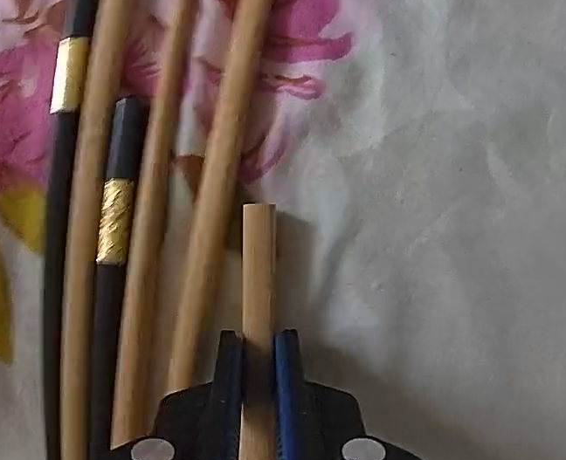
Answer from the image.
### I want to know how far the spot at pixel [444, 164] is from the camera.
13.1 cm

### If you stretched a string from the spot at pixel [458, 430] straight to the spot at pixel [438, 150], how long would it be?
7.2 cm

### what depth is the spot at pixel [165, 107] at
12.8 cm

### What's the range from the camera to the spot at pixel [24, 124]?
13.1 cm

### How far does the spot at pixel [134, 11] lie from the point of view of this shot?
13.1 cm

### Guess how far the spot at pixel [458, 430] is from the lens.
12.8 cm

